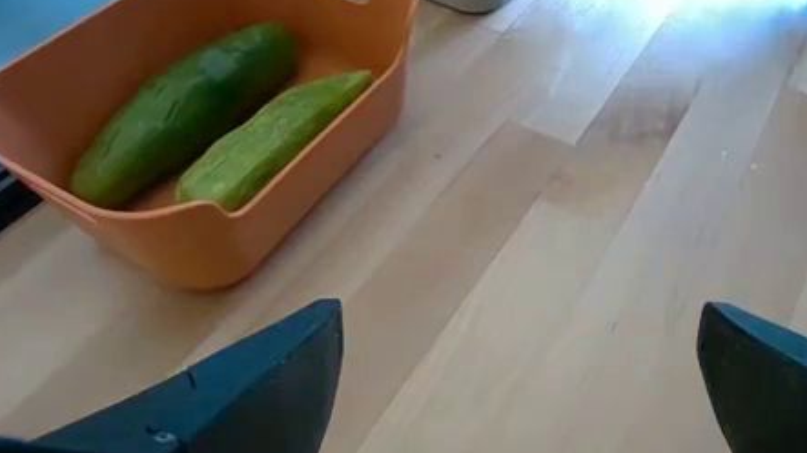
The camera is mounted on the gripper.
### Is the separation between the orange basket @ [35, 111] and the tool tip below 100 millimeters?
No.

